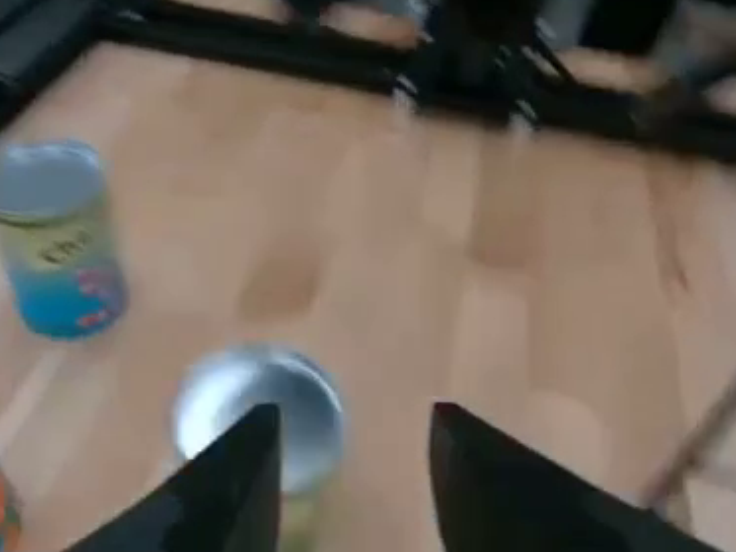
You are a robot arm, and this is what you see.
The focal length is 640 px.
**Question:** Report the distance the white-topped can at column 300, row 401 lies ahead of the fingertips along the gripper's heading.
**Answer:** ~12.5 centimetres.

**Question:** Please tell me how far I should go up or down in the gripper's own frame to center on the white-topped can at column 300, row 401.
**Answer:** 6.0 centimetres down.

